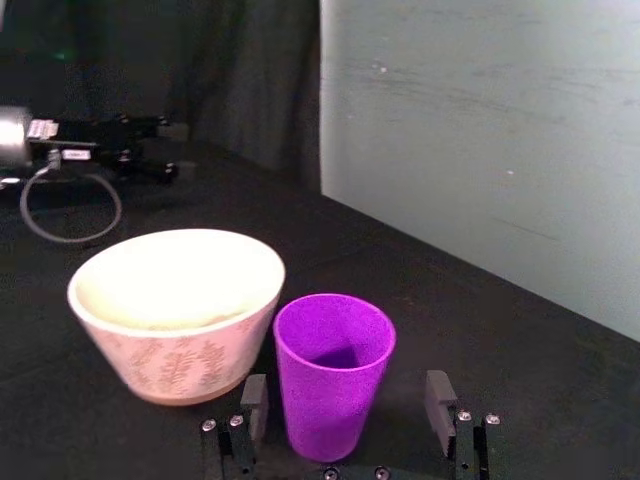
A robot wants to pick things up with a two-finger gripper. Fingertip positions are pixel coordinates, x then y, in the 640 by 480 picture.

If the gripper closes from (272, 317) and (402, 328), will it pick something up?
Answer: No

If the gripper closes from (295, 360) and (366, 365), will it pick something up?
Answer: No

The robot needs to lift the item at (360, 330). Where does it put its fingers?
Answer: [[255, 358], [407, 378]]

